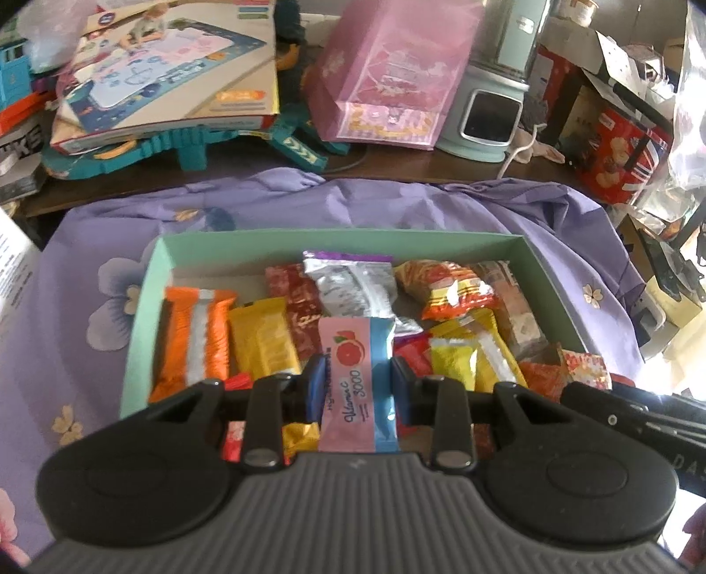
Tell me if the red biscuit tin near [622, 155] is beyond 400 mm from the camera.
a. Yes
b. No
a

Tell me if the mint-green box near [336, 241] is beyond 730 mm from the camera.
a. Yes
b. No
b

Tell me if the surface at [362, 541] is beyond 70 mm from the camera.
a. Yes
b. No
b

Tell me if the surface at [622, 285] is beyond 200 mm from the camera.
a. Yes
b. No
a

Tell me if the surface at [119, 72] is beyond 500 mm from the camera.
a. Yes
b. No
b

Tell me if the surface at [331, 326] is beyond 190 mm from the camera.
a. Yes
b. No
b

